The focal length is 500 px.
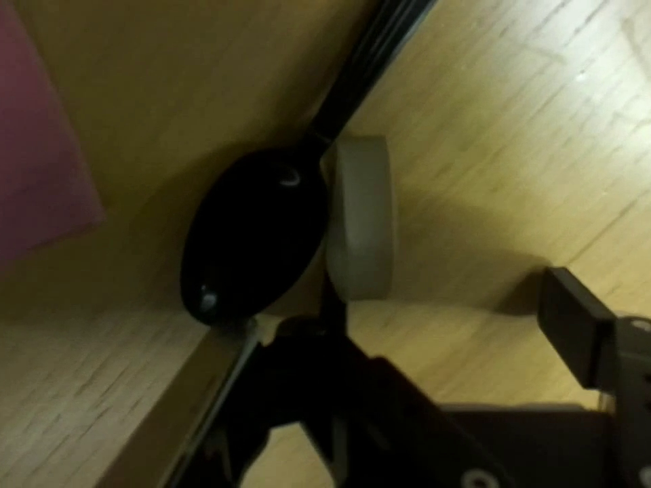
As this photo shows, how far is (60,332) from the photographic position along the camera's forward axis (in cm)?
17.4

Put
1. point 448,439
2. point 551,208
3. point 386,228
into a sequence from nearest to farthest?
point 448,439 < point 386,228 < point 551,208

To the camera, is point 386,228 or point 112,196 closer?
point 386,228

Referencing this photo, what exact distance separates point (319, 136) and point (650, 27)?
99 mm

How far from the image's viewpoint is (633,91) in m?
0.141

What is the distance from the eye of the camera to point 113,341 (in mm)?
175

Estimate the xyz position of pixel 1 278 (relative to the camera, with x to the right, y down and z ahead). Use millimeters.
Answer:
(-103, 11, 167)

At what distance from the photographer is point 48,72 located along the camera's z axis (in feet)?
0.471

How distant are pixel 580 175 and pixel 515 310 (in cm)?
5.0

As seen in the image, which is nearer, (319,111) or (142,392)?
(319,111)

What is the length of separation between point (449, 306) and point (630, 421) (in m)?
0.090

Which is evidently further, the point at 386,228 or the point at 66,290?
the point at 66,290

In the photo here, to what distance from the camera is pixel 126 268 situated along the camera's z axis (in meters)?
0.165

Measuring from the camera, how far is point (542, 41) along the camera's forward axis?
0.137m

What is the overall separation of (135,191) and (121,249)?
0.79 inches

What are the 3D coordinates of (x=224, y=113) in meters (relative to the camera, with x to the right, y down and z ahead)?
(-0.029, -0.038, 0.146)

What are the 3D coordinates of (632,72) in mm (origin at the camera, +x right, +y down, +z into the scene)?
(89, -50, 139)

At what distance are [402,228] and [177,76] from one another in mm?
80

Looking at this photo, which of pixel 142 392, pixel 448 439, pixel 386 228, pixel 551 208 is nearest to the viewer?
pixel 448 439

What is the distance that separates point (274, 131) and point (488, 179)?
0.067 m

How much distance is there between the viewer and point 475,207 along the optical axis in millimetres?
155

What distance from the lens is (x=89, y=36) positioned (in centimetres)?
14.0

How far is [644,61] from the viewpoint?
0.138 metres
